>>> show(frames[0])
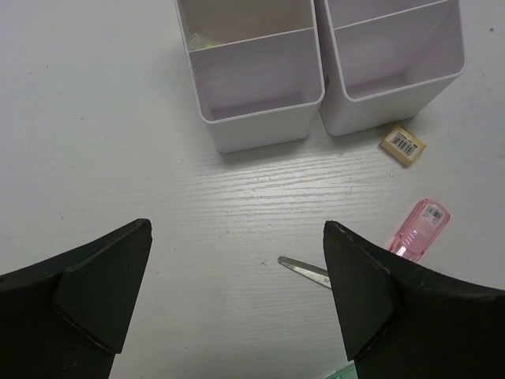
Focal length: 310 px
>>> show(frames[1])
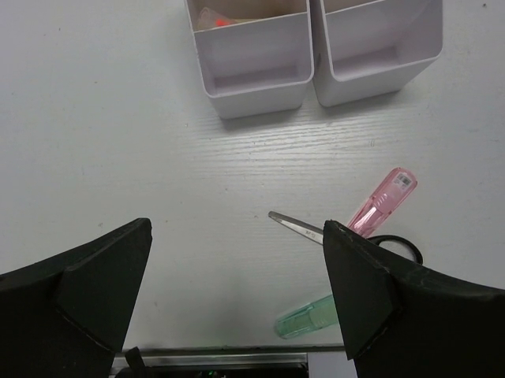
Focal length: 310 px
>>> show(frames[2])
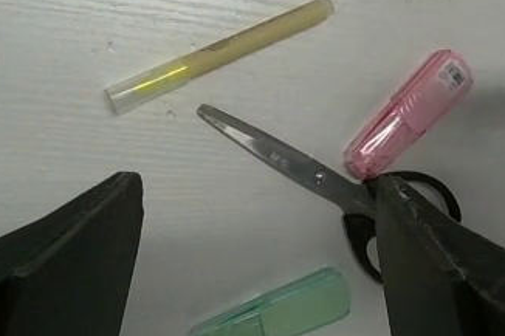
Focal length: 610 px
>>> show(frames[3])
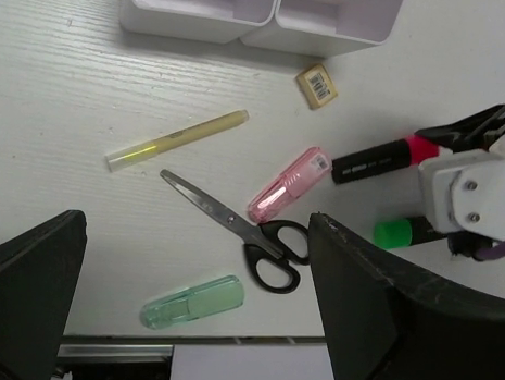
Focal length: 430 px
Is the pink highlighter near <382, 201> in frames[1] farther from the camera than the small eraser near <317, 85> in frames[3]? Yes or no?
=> no
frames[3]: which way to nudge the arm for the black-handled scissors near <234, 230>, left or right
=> right
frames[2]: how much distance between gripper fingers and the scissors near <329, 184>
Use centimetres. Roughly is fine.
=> 17
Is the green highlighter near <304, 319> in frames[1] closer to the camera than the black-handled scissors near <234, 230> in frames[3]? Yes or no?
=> yes
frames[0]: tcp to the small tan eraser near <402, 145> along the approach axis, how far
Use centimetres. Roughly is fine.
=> 13
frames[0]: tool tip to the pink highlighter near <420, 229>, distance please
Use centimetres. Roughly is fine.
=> 19
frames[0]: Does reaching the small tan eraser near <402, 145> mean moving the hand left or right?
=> right
